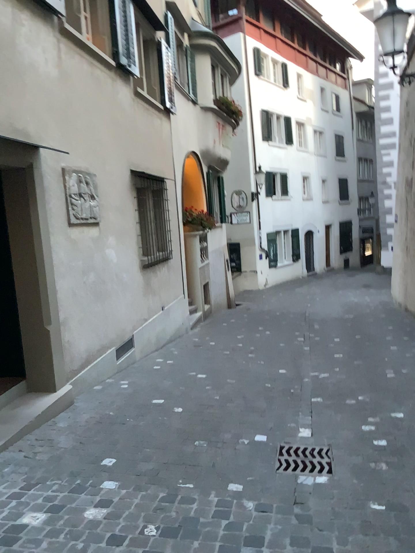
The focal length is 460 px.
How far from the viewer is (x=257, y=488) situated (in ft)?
8.93

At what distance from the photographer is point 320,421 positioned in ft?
12.7

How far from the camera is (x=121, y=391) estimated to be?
486 centimetres

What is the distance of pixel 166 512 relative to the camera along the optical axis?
2.44 m

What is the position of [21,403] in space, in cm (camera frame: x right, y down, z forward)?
(-168, 122, 416)

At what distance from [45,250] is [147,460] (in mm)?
2197

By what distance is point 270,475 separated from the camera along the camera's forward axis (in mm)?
2900

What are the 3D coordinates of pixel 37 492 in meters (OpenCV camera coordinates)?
(-1.00, 1.31, 2.70)

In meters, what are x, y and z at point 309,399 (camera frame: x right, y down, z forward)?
(0.99, 1.25, 4.41)

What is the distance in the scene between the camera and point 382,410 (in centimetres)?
395

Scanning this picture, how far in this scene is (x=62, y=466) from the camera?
3.06 meters

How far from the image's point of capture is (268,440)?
3.49m

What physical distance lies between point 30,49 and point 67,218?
1609 millimetres

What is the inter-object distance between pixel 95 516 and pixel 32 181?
2.93 metres

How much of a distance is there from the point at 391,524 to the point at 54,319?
3.30 meters

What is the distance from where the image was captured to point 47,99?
4496 mm

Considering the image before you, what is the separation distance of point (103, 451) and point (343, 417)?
6.60 feet
